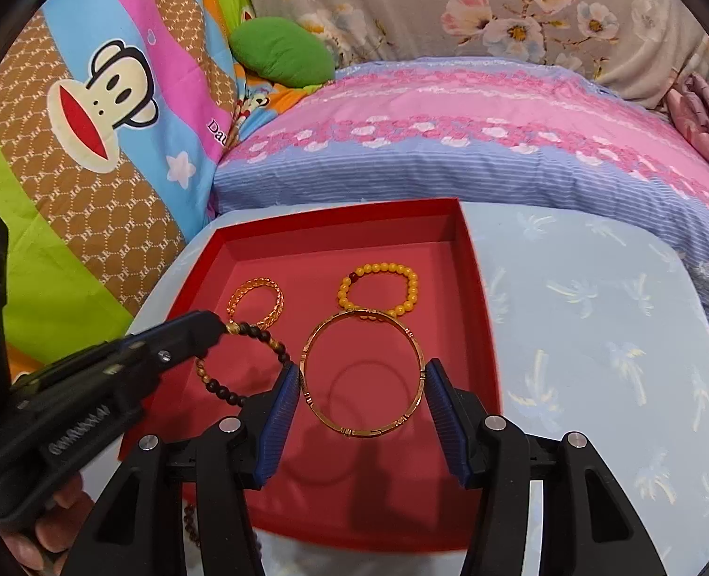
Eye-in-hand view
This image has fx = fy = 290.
**Question:** Taking 4 centimetres as the threshold, is the surface at x=493, y=450 beyond it from the camera? Yes or no?
**Answer:** Yes.

**Question:** How much distance separates the camera from the small green cushion at pixel x=282, y=52? Give it in cm.
**Answer:** 59 centimetres.

**Question:** Depth of the red box at pixel x=483, y=310 from the viewer? Give it in cm.
**Answer:** 15 centimetres.

**Question:** Can you see whether the surface at x=499, y=525 or the surface at x=129, y=202 is farther from the camera?
**Answer:** The surface at x=129, y=202.

**Question:** Need depth of the surface at x=296, y=470 from the camera. Give it in cm.
**Answer:** 16 centimetres.

**Question:** What's the depth to the surface at x=552, y=265? Give it in cm.
**Answer:** 21 centimetres.

